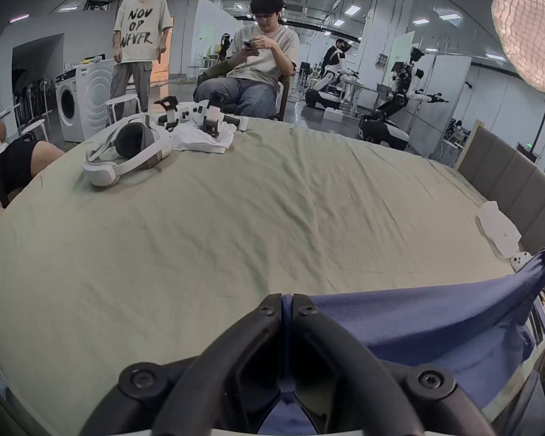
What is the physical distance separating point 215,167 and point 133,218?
241 millimetres

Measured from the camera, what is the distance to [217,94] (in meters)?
0.568

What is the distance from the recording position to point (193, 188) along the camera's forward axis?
0.421 m

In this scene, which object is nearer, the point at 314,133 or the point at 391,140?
the point at 314,133

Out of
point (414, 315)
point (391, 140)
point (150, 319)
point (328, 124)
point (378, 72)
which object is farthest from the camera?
point (378, 72)

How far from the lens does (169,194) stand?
0.396m

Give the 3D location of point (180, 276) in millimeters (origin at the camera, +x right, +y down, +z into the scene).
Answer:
(-134, 86, 270)

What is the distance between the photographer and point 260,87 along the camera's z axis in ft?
3.575

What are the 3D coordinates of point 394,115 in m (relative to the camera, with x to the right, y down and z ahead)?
(2.486, -2.092, 3.301)

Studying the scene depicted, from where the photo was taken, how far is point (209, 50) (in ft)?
16.176

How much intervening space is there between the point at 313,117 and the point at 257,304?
11.098ft

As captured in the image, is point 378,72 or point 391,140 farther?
point 378,72

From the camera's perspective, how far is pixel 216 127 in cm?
62.4

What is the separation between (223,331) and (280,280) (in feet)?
0.362

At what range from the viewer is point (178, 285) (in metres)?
0.258

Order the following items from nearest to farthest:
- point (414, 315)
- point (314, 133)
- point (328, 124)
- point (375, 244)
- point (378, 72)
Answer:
point (414, 315)
point (375, 244)
point (314, 133)
point (328, 124)
point (378, 72)

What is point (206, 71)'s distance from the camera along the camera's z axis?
1090 millimetres

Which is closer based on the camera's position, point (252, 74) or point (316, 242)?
point (316, 242)

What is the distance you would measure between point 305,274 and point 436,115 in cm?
329.8

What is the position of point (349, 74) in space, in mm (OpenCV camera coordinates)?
(1450, -2790, 3087)

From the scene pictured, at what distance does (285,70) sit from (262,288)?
1393mm

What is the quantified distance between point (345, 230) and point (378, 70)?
596.9cm

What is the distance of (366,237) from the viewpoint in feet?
1.249
